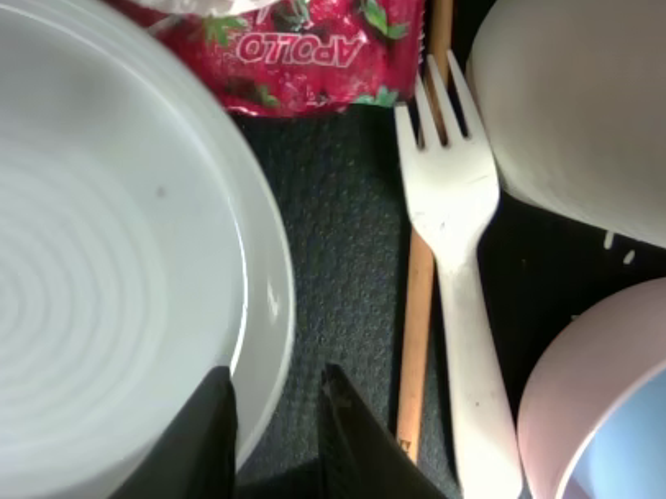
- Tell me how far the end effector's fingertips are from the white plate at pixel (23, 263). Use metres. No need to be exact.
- Around 0.10 metres
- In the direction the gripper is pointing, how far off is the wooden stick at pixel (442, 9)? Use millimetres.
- Around 82 millimetres
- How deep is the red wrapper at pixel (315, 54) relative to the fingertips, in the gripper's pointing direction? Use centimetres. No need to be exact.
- Around 7 centimetres
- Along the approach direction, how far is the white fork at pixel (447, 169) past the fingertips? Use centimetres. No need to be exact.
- Around 6 centimetres
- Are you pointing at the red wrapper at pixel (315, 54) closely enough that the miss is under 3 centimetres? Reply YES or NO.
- NO
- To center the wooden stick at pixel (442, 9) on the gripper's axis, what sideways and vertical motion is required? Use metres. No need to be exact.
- Right: 0.04 metres, up: 0.06 metres
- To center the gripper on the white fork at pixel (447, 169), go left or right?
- Right
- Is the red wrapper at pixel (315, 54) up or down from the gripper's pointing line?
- Up
